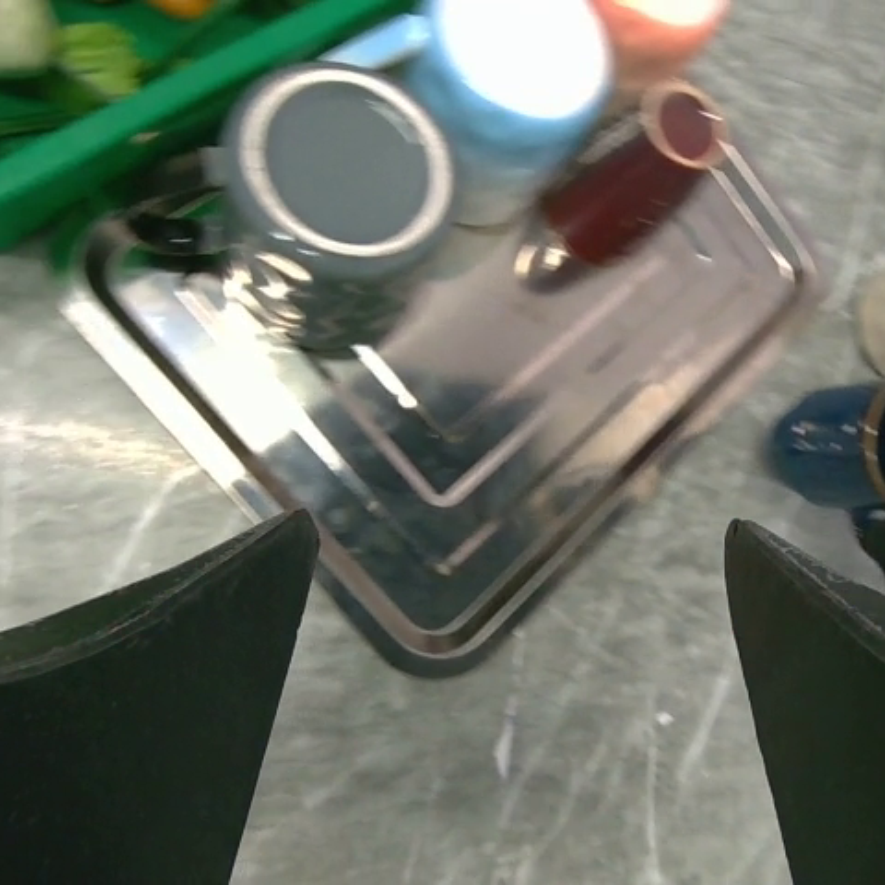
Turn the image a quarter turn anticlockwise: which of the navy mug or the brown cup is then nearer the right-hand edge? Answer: the navy mug
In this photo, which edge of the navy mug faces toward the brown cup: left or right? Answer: left
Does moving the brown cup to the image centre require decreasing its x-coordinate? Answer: yes
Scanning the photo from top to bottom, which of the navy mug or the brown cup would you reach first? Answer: the brown cup
